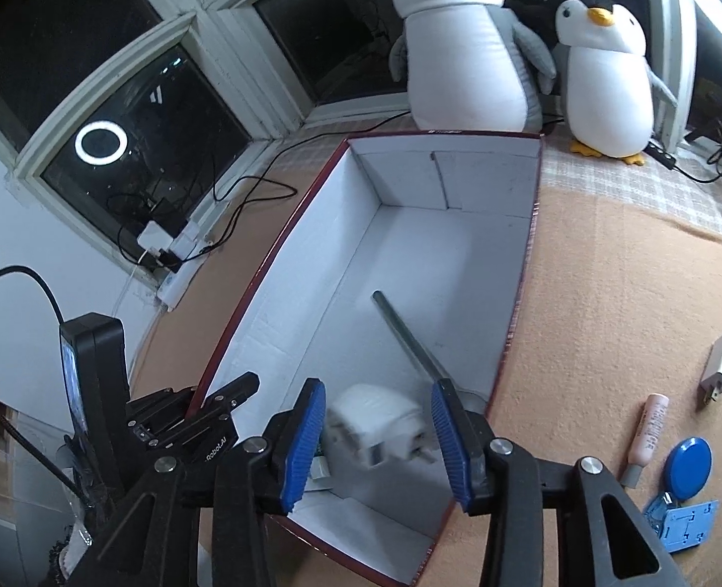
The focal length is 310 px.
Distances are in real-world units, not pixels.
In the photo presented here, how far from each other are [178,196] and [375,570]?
25.14 inches

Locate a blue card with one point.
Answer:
(683, 520)

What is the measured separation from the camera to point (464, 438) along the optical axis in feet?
0.25

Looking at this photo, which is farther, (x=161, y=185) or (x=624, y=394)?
(x=161, y=185)

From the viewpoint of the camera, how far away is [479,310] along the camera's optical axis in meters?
0.26

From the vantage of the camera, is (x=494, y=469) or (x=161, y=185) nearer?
(x=494, y=469)

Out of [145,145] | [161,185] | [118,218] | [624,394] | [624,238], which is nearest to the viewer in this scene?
[624,394]

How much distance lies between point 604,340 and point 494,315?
3.98 inches

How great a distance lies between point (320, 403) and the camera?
0.11 metres

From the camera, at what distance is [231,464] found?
0.219 feet

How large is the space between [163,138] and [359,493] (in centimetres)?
63.5

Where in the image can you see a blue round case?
(687, 461)

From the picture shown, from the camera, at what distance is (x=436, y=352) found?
0.825ft

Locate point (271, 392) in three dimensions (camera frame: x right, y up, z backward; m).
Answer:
(-0.083, -0.091, -0.269)

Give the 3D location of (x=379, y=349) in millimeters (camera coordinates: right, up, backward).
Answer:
(16, -50, -274)

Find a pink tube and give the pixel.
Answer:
(647, 435)

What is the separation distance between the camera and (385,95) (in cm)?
49.5

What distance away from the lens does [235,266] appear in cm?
43.1

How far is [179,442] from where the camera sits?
0.15 m

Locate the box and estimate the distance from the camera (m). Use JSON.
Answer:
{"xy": [426, 179], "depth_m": 0.300}

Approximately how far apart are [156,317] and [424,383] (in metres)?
0.46
